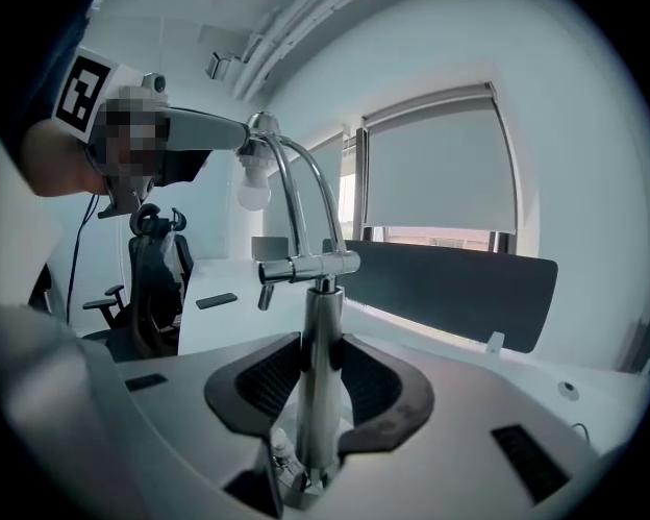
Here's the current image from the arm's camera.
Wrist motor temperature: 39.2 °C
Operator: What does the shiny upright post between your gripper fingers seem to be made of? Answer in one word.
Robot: Metal
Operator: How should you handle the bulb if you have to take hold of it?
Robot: Grip it gently and evenly, since squeezing too hard could break it.
Operator: Looking at this photo, what's the depth of the bulb at (254, 192)? No need to be exact. Tell me briefly.
Robot: Around 199 millimetres.
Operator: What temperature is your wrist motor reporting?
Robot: My wrist motor is reporting 39.2 °C.
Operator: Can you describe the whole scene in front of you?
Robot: You are in a bright, white-walled office, with your dark gripper fingers on either side of a shiny post. A person stands at the left near a black office chair, and there are pale desks with a dark panel. Behind them are windows with blinds pulled down.
Operator: Point (254, 260) or point (268, 245), which one's closer? Tell me briefly.
Robot: Point (268, 245) is nearer.
Operator: Determine whether the upright post at (323, 360) or the dark divider panel at (452, 281) is closer to the camera. Tell me briefly.
Robot: The upright post is closer to the camera.
